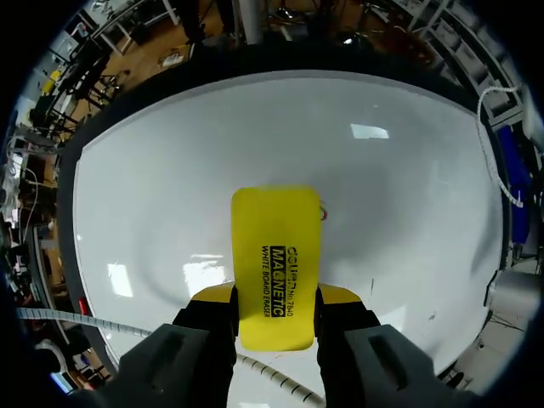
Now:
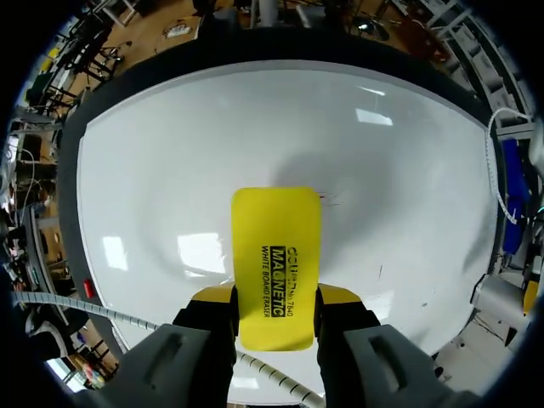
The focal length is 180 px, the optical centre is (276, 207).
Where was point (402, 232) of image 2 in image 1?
[408, 242]
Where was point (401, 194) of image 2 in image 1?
[404, 200]
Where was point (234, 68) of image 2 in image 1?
[225, 84]
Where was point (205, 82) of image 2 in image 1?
[198, 99]
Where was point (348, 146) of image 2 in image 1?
[343, 154]
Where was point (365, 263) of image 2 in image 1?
[368, 278]
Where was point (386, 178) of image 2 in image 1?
[386, 185]
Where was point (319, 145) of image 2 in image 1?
[311, 155]
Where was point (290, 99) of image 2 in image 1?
[280, 110]
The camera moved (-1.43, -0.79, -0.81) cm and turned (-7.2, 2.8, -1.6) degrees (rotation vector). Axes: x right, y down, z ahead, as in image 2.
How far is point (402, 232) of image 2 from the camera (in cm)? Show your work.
In image 1: (408, 242)
Lens distortion: too large to triangulate
Estimated depth ≈ 16.8 cm
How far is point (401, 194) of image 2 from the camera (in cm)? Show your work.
In image 1: (404, 200)
Lens distortion: too large to triangulate
Estimated depth ≈ 16.4 cm
